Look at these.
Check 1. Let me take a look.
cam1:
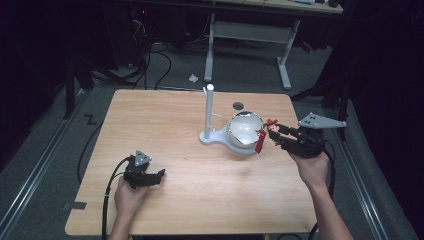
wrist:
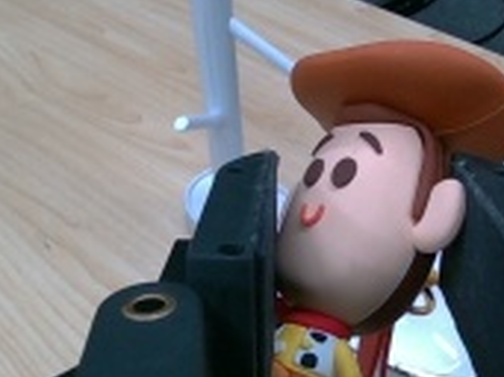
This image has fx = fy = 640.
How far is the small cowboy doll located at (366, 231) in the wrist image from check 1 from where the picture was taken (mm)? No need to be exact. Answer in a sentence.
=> Along the camera's viewing axis, the small cowboy doll located at (366, 231) in the wrist image from check 1 is 93 mm out.
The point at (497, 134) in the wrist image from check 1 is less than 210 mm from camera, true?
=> yes
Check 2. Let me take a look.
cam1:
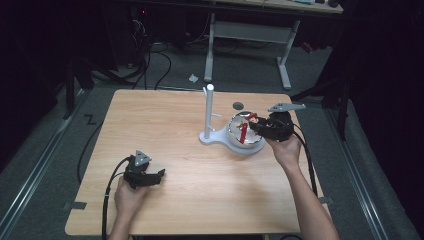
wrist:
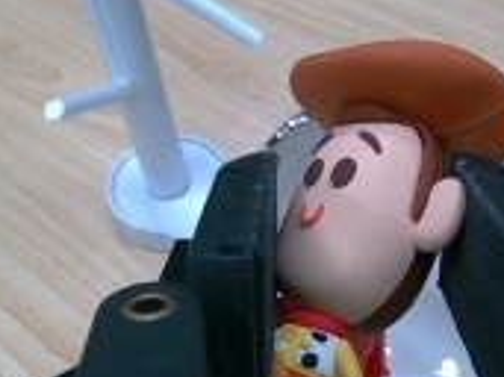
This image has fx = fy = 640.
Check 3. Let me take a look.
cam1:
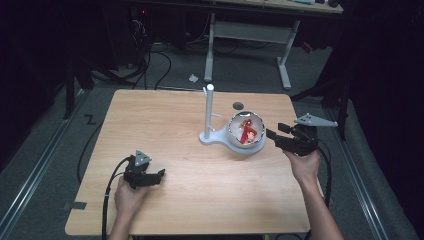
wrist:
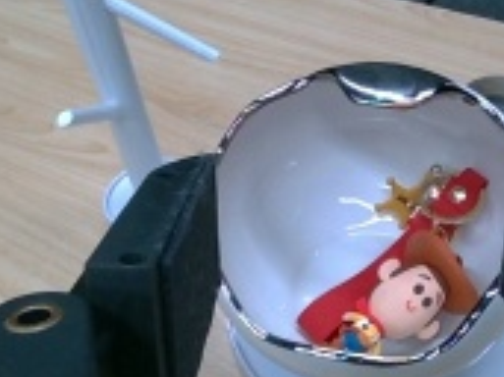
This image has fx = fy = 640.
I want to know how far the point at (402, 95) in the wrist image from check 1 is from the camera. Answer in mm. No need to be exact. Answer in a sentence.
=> The point at (402, 95) in the wrist image from check 1 has a depth from the camera of 98 mm.
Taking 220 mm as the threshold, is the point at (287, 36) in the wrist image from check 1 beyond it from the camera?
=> yes
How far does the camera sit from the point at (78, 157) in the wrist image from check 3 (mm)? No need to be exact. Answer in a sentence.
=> The distance between the camera and the point at (78, 157) in the wrist image from check 3 comes out to 420 mm.
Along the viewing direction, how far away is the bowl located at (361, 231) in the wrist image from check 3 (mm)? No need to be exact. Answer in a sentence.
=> The camera is separated from the bowl located at (361, 231) in the wrist image from check 3 by 315 mm.
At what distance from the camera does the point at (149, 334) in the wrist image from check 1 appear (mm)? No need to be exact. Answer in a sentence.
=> Looking through the camera, the point at (149, 334) in the wrist image from check 1 is about 66 mm away.
